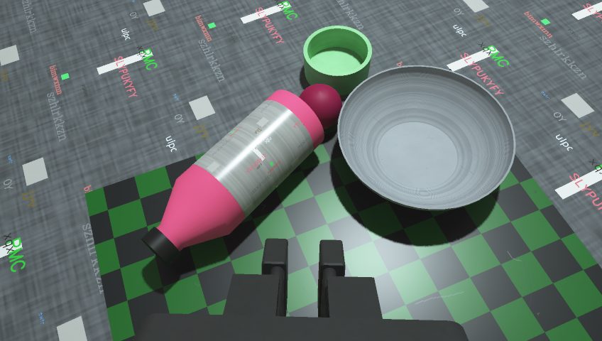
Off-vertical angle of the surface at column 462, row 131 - 56°
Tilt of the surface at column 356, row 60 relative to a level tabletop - 0°
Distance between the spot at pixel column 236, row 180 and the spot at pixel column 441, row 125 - 0.208 m
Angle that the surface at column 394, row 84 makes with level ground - 50°
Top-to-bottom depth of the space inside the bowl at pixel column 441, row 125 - 0.037 m
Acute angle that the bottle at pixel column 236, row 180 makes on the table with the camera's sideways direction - 49°
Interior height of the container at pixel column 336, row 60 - 0.025 m
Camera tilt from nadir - 31°
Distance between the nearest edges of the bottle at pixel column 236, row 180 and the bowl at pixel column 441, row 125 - 0.012 m
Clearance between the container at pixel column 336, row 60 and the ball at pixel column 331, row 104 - 0.013 m
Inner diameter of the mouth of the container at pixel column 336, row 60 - 0.060 m
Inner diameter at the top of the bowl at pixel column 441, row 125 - 0.148 m
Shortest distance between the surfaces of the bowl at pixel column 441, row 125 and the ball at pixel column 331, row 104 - 0.007 m
